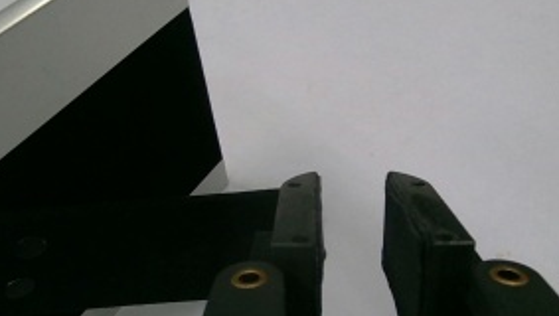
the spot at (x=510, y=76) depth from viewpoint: 28.4 centimetres.
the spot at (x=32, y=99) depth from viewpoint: 9.9 centimetres.
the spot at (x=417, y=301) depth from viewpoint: 7.3 centimetres.
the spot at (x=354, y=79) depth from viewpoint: 30.1 centimetres.
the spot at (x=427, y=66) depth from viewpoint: 30.0 centimetres.
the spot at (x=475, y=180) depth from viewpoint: 23.9 centimetres.
